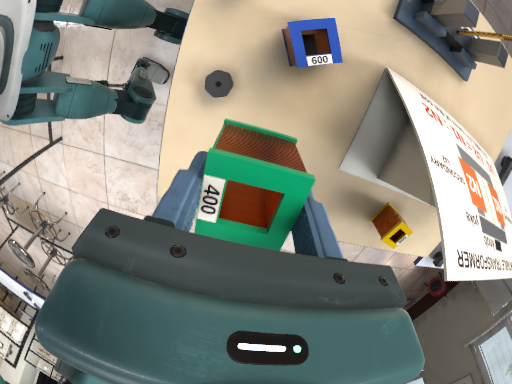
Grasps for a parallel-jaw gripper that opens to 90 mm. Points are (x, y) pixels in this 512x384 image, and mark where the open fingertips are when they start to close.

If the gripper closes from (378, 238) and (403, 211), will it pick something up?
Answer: Yes

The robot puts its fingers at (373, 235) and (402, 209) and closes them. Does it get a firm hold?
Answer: Yes

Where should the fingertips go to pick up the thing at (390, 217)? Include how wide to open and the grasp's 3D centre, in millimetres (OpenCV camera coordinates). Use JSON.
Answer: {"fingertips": [[377, 235], [404, 215]], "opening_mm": 71, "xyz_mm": [281, 71, 399]}

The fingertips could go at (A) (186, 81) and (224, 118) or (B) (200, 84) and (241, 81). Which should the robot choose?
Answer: B

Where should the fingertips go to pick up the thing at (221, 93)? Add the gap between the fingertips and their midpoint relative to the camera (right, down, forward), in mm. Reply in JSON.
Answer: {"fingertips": [[209, 66], [232, 100]], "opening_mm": 61, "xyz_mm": [-50, -154, 286]}

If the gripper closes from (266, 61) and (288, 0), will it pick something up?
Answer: No

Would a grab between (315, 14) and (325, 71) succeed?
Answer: Yes

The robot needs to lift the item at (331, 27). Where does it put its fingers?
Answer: [[304, 16], [315, 71]]

